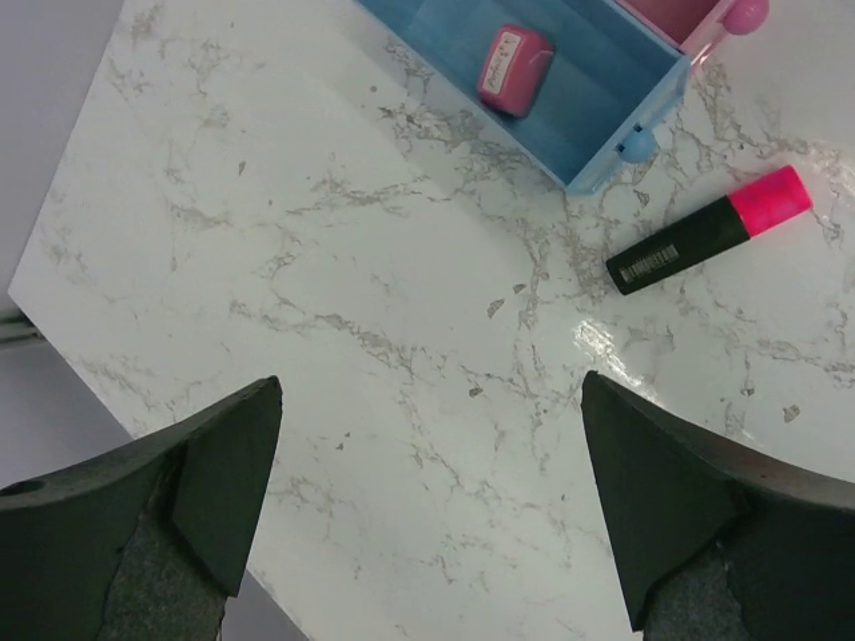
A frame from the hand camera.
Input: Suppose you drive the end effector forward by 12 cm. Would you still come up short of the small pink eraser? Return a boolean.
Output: True
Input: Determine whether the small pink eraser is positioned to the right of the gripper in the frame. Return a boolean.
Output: True
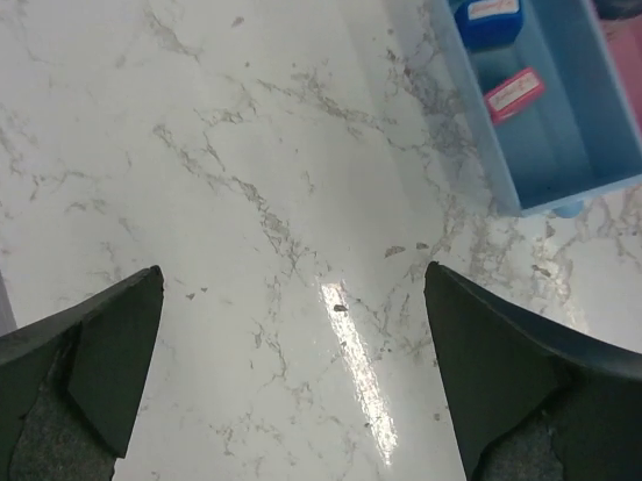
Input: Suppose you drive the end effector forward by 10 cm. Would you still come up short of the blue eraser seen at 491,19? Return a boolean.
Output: True
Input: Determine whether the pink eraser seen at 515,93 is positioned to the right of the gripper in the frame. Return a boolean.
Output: True
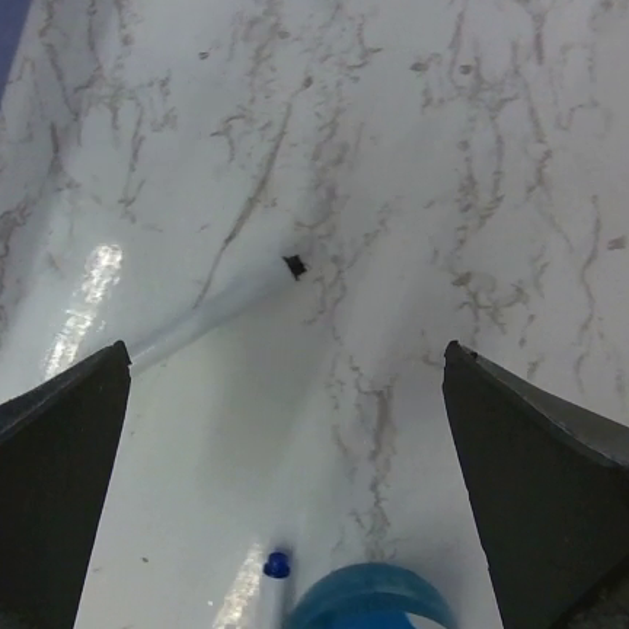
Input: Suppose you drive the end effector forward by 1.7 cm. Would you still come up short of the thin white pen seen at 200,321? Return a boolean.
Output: True
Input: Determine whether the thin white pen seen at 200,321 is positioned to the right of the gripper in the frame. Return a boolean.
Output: False
